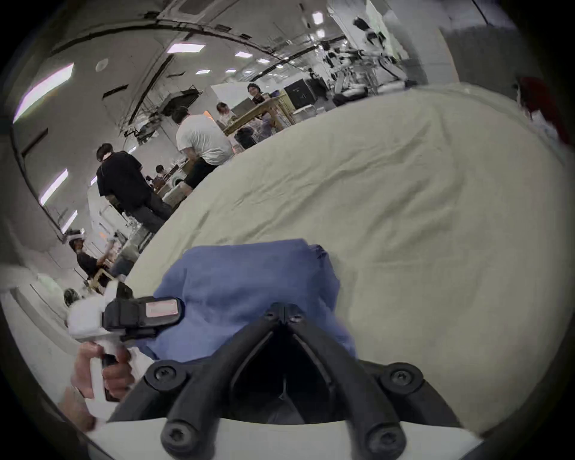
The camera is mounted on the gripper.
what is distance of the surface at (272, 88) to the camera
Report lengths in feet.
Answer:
18.6 feet
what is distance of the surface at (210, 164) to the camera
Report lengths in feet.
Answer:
5.0 feet
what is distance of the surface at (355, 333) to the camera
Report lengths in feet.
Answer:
0.4 feet
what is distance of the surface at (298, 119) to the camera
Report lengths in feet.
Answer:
7.0 feet
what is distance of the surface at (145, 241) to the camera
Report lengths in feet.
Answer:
4.5 feet
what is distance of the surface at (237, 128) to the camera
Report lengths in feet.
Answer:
5.7 feet
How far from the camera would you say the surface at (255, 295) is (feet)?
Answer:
0.4 feet
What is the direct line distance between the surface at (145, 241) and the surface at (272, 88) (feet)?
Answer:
25.0 feet
